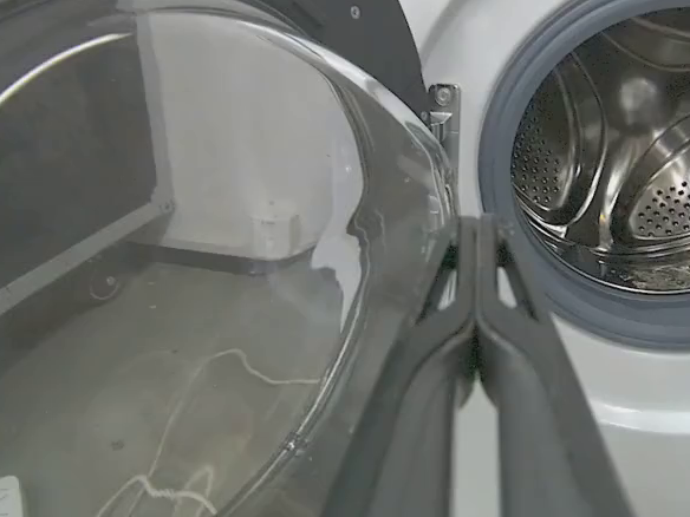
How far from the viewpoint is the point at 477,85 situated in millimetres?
464

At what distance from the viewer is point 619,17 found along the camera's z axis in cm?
39.3

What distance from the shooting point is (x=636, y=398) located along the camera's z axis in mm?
526

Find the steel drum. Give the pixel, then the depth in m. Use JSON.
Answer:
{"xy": [685, 156], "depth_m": 0.739}

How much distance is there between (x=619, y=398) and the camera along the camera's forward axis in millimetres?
532

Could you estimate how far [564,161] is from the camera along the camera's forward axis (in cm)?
81.2

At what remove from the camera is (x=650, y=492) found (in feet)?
1.797

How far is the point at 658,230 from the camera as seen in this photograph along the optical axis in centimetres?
80.2

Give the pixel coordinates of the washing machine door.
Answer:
[37,286]

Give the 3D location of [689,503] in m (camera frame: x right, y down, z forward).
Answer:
(0.339, 0.251, 0.536)

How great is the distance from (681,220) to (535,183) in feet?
0.751

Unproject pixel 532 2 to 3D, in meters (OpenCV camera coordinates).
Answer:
(0.142, -0.201, 0.419)

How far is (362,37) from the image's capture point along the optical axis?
0.355 meters
